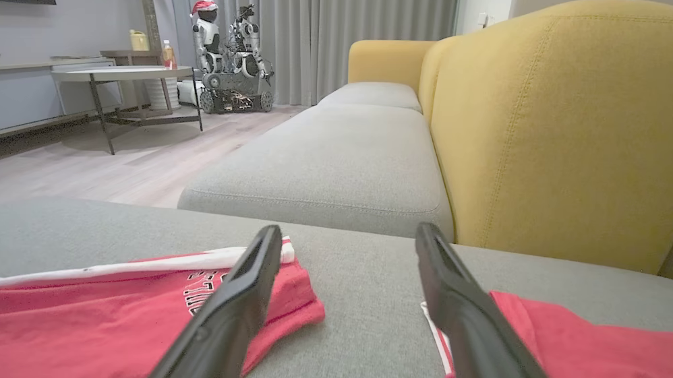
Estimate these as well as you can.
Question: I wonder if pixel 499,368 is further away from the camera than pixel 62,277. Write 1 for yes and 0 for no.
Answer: 0

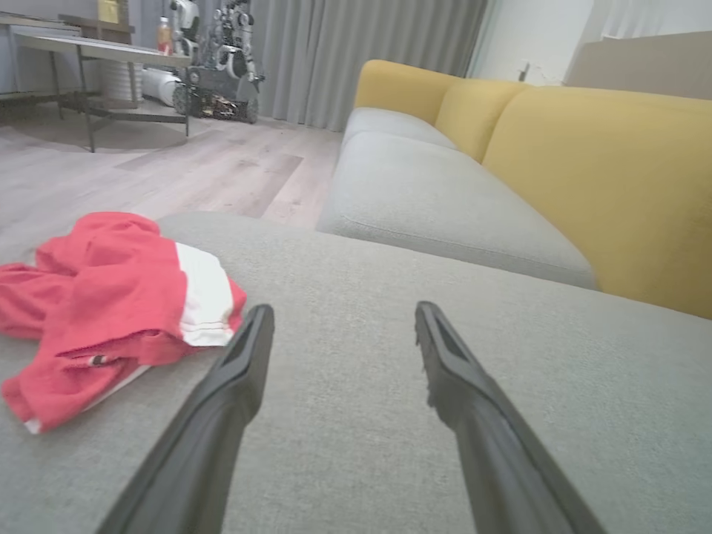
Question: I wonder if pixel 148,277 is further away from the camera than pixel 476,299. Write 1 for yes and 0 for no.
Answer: 0

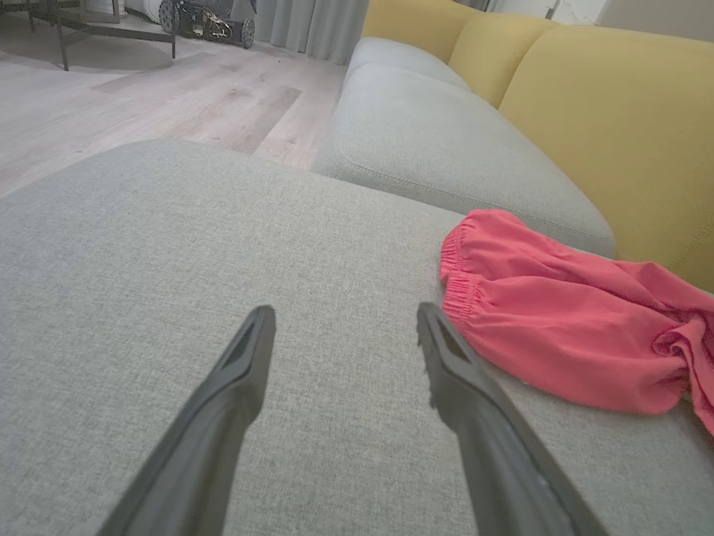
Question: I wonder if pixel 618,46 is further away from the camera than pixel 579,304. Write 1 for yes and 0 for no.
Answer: 1

